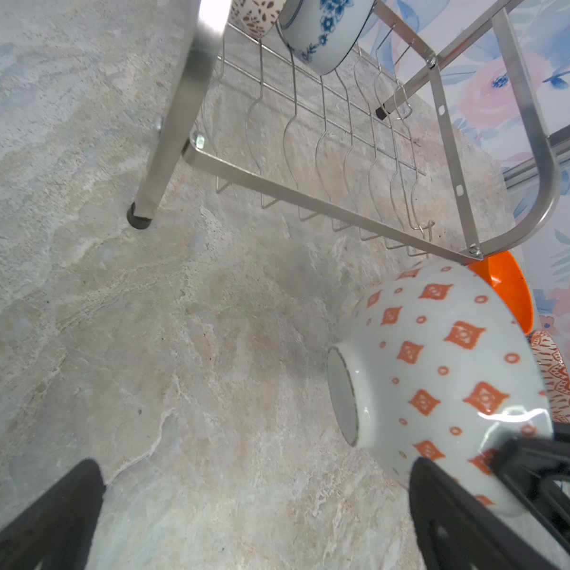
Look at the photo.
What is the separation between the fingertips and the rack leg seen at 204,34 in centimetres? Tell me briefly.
About 14.0cm.

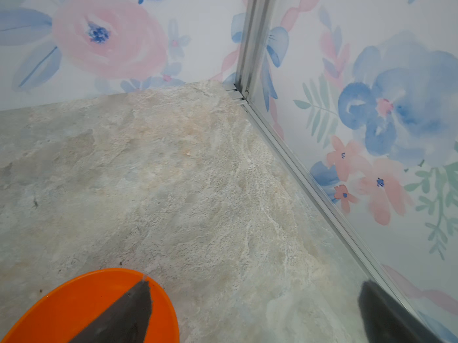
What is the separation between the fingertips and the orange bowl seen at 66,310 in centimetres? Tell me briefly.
About 17.4cm.

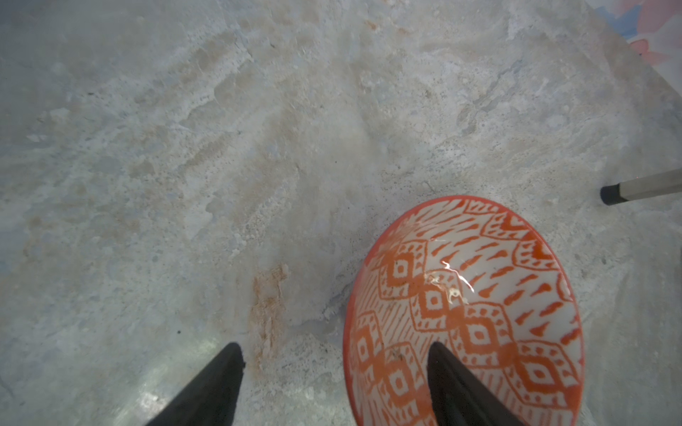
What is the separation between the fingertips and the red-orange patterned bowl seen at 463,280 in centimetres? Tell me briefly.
About 9.8cm.

